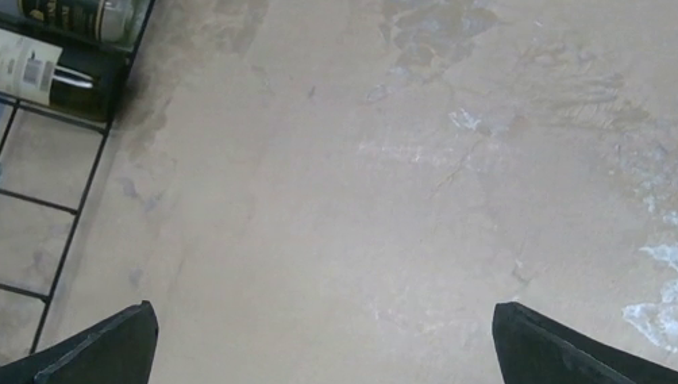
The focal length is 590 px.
Question: Check the photo: how much farther is pixel column 389, row 137 than pixel column 615, row 212?
Answer: around 9.2 centimeters

Question: Measure the straight-line distance from pixel column 177, row 194 to pixel column 596, row 127.
Answer: around 35.8 centimeters

Question: Camera distance of pixel column 596, row 127?
Answer: around 37.1 centimeters

Question: What is the true 3D distance from pixel column 374, row 160 to pixel column 389, row 137?
Answer: around 2.1 centimeters

Question: Quick one: depth of pixel column 380, row 89?
Answer: around 46.0 centimeters

Question: I need the actual distance from pixel column 351, row 172 to pixel column 615, row 212, not the on-screen one.
Answer: around 18.8 centimeters

Question: Is it more than 92 centimeters from the camera to pixel column 374, row 160?
Answer: no

